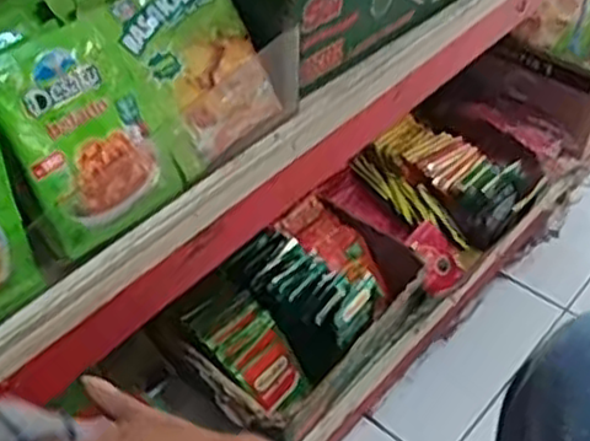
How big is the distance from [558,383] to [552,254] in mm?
751

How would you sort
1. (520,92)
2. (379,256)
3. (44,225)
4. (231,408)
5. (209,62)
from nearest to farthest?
(44,225) → (209,62) → (231,408) → (379,256) → (520,92)

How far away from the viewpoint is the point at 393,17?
1.977 ft

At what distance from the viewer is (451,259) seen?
98.0cm

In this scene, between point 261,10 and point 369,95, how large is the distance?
0.391ft

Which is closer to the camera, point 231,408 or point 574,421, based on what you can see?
point 574,421

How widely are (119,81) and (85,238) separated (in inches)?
3.63

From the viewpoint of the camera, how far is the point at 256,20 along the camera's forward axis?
53.5cm

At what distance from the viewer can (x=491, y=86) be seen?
3.664ft

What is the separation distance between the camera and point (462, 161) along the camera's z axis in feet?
3.407

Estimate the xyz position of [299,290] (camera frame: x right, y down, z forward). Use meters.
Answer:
(0.005, 0.073, 0.869)

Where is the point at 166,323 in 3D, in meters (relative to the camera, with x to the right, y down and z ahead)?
(-0.129, 0.104, 0.838)

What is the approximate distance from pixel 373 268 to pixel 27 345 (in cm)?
56.1

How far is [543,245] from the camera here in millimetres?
1133

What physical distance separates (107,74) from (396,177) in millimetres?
622

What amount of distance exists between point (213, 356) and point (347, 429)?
8.43 inches

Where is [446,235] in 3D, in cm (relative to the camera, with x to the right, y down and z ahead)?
(18.4, 1.8, 99.6)

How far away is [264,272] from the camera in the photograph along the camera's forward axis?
0.876m

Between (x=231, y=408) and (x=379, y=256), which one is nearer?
(x=231, y=408)

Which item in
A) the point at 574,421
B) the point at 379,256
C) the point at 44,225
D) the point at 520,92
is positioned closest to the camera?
the point at 574,421

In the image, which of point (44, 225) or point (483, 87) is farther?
point (483, 87)

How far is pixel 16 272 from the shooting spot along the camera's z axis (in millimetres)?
430

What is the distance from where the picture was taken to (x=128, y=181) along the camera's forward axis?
47.1cm
